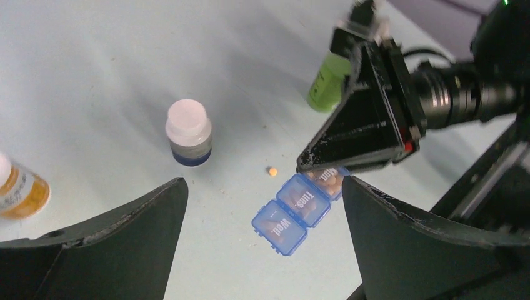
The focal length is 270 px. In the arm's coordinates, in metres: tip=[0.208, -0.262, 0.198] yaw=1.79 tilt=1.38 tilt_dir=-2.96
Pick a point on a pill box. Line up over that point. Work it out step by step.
Pill box: at (277, 226)
Spot straight below the gripper: (235, 245)
Offset right in the image ≈ 0.022 m
Offset up in the image ≈ -0.006 m (measured in the arm's xy plane; from this camera angle, the point appears above the landing spot)
Image right, in the arm's axes = (cos(yaw), sin(yaw)) = (cos(1.79), sin(1.79)) = (-0.217, 0.976)
Image up, in the arm's axes = (-sin(yaw), cos(yaw)) = (-0.976, -0.217)
Move = offset right × image right + offset up × image up = 0.022 × (-0.217, 0.976) + (-0.006) × (-0.976, -0.217) = (0.001, 0.023) m
Goal = tip + move = (0.208, -0.262) + (0.001, 0.023) = (0.209, -0.239) m
Length of the move = √(0.001² + 0.023²) = 0.023 m
Lined up to begin with (within 0.02 m)? 0.023 ≥ 0.02, so no
